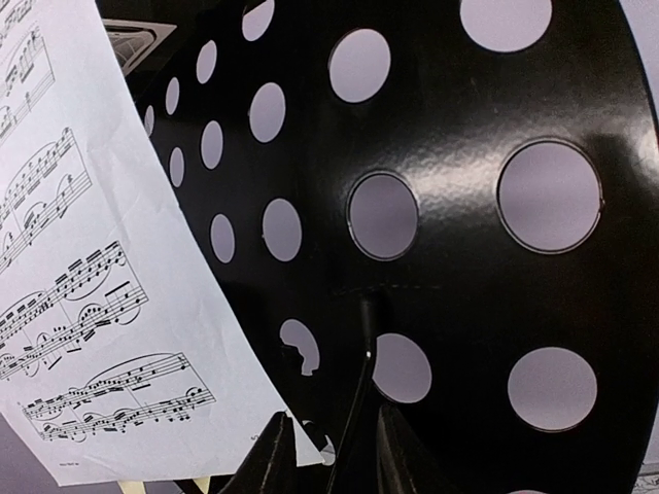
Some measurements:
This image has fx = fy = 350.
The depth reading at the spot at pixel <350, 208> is 99 millimetres.
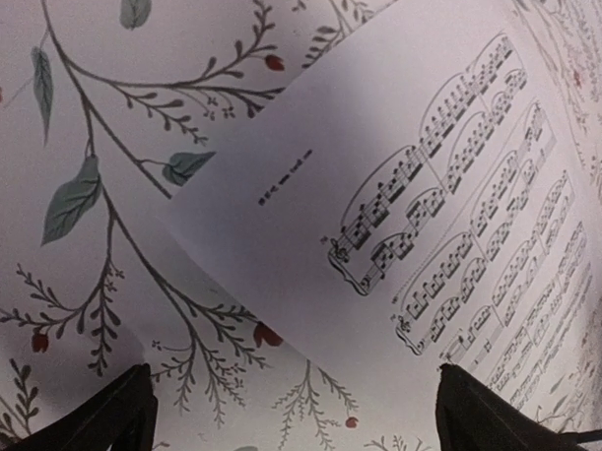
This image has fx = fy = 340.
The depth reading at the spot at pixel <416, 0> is 116 millimetres.
